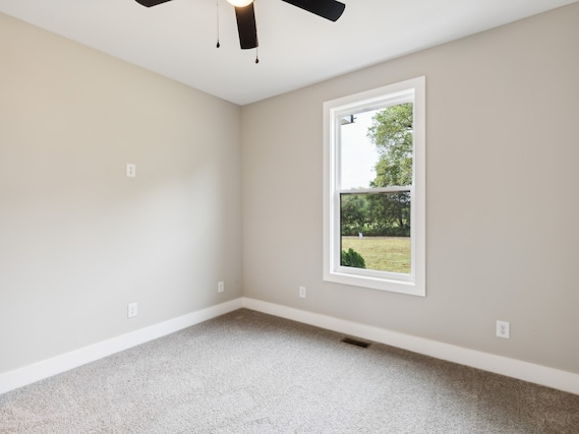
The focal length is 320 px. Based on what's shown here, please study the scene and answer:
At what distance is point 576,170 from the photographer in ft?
6.50

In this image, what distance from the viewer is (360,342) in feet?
9.38

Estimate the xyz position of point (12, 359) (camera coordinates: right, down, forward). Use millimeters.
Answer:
(-1880, 969, 2184)

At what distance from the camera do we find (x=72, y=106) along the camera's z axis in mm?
2475

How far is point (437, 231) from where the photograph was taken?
8.30 ft

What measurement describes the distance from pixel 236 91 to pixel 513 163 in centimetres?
270

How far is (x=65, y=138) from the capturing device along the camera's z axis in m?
2.44

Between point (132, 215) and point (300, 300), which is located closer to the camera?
point (132, 215)

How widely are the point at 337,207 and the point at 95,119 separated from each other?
2267 millimetres

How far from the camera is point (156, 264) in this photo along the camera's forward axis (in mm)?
3042

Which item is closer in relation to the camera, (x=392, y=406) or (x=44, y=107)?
(x=392, y=406)

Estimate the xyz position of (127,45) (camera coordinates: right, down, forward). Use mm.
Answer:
(-1286, -1369, 2536)

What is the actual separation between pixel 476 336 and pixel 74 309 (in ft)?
10.2

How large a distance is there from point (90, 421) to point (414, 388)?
201 cm

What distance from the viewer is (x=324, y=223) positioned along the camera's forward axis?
320cm

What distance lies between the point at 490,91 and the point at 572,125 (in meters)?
0.56

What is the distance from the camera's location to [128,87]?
2.82 meters

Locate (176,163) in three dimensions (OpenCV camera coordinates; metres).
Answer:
(-1.14, -0.54, 3.20)

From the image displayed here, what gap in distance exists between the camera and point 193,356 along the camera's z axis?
2.63 m

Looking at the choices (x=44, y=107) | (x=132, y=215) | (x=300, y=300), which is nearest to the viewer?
(x=44, y=107)

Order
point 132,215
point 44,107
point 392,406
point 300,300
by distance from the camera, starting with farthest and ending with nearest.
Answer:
point 300,300, point 132,215, point 44,107, point 392,406

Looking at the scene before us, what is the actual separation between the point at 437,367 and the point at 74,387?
8.50ft
